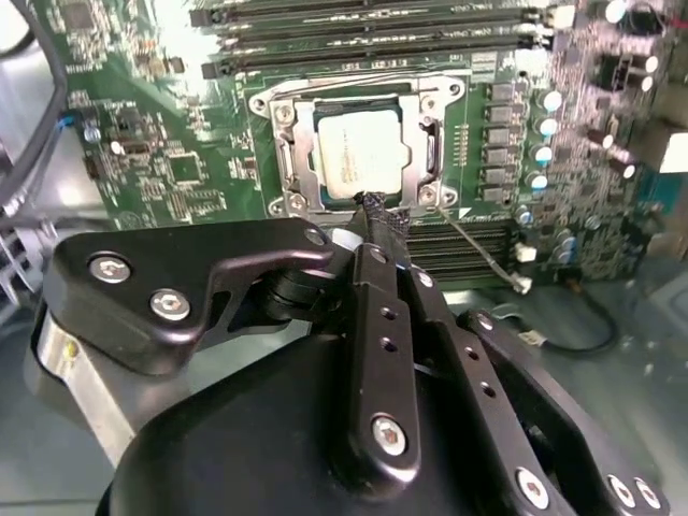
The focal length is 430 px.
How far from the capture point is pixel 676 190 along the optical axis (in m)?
0.215

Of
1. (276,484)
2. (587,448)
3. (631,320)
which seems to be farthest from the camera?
(631,320)

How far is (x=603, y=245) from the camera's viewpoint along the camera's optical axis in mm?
246

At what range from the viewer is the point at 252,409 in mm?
65

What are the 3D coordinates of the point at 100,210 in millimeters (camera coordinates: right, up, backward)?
(-145, 27, -254)

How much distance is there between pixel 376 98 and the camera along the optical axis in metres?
0.198

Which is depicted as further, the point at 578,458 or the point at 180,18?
the point at 180,18

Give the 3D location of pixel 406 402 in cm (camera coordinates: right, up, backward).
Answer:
(1.1, -2.4, -7.0)

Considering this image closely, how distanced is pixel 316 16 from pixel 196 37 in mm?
56

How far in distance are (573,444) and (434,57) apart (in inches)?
6.65

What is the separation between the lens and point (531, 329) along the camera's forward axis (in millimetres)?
232

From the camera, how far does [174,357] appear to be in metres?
0.070

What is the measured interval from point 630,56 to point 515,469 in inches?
7.84

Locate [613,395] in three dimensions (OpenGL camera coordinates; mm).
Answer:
(123, -63, -191)

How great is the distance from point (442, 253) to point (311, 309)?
152mm

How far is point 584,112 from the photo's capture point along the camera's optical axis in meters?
0.207

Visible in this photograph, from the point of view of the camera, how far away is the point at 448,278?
0.842 feet

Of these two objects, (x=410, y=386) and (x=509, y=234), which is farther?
(x=509, y=234)

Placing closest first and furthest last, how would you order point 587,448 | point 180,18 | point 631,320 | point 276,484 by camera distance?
point 276,484
point 587,448
point 180,18
point 631,320

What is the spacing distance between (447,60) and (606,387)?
6.60 inches

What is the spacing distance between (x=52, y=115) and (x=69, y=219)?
9.1 cm

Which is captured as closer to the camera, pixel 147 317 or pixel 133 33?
pixel 147 317

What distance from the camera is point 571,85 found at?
201 mm
